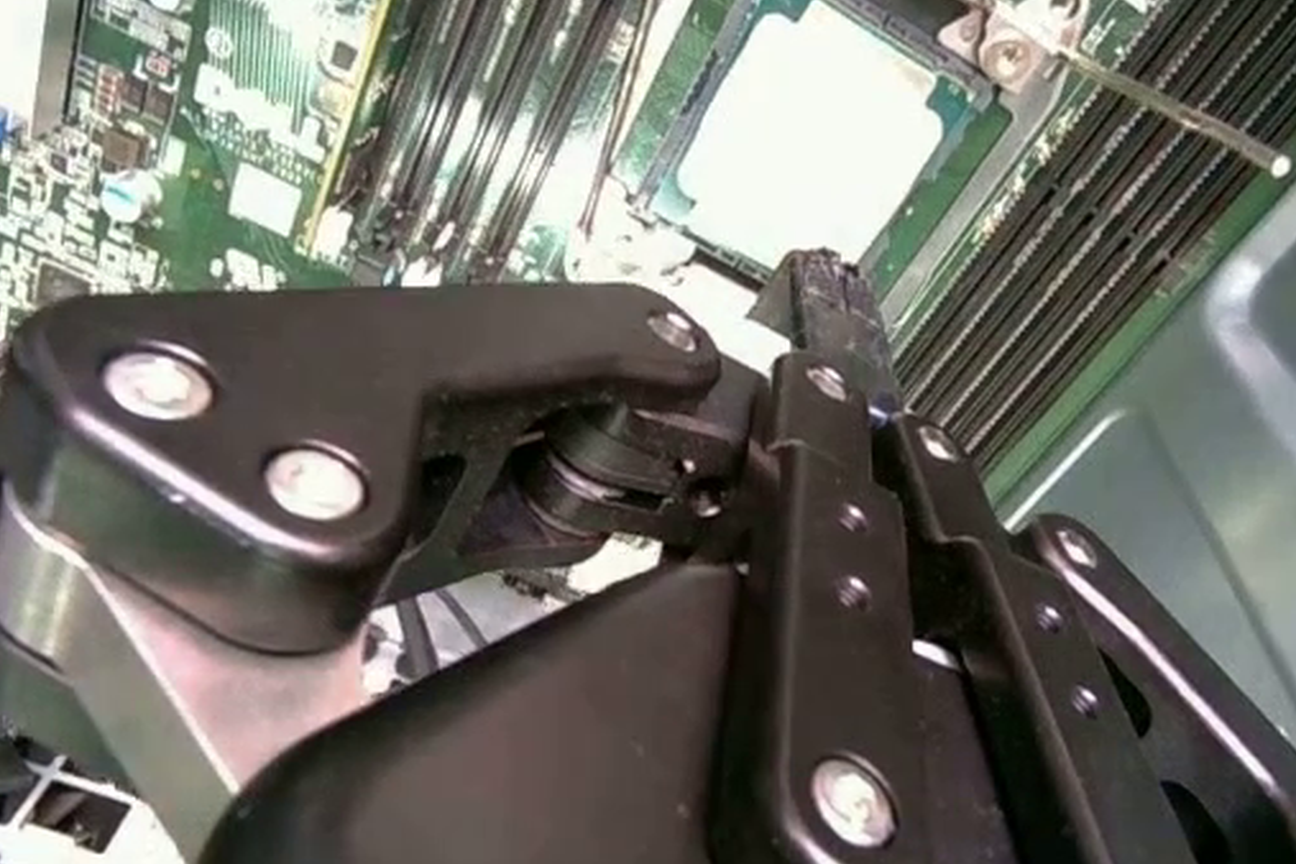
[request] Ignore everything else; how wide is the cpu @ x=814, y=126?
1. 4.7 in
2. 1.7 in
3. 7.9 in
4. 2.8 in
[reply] 2
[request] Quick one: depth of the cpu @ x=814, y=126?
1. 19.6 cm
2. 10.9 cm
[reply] 1
